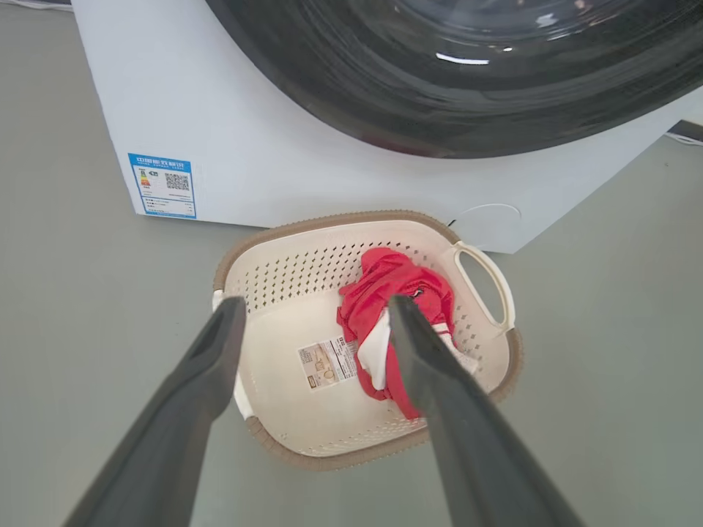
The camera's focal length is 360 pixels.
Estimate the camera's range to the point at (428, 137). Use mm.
331 millimetres.
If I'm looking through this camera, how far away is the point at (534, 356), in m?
0.557 metres.
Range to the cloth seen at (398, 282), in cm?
41.0 centimetres.
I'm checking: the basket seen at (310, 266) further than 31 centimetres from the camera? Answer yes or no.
Yes.
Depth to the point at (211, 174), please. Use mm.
400 millimetres.
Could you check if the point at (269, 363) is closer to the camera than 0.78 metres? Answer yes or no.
Yes.
